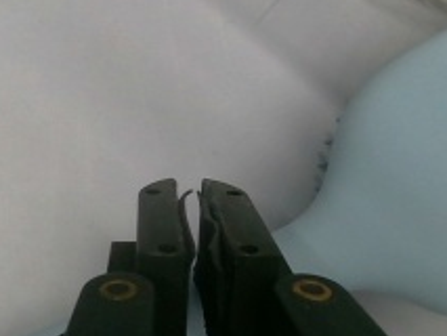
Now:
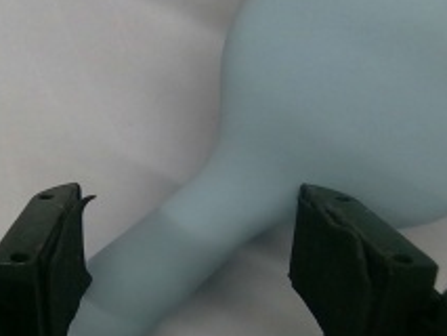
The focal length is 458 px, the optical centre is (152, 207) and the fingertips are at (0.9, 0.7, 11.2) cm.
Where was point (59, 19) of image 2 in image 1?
[168, 36]
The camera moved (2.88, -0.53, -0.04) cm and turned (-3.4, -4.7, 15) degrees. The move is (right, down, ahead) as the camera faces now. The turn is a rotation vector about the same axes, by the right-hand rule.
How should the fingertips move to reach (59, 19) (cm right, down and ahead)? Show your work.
In image 1: (168, 36)
Lens distortion: small
Corrected for the turn = (168, 36) rotated by (3.4, 4.7, -15) degrees = (156, 1)
Disparity in x = 156 − 59 = 97 px
Pixels from centre = 156 − 152 = 4 px
Depth = (focal length × move right − pixels from centre × move ahead) ÷ disparity = (458 × 2.88 − 4 × (-0.04)) ÷ 97 = (1319.04 − (-0.16)) ÷ 97 = 1319.2 ÷ 97 = 13.6 cm
Right of the camera = (x − centre x) × depth ÷ focal length = (59 − 152) × 13.6 ÷ 458 = -2.8 cm
Down from the camera = (y − centre y) × depth ÷ focal length = (19 − 207) × 13.6 ÷ 458 = -5.6 cm
Offset = (right, down, depth) − fingertips = (-2.8, -5.6, 13.6) − (0.9, 0.7, 11.2) = (-3.7, -6.3, 2.4) cm
Is that point where the fingertips would close? no
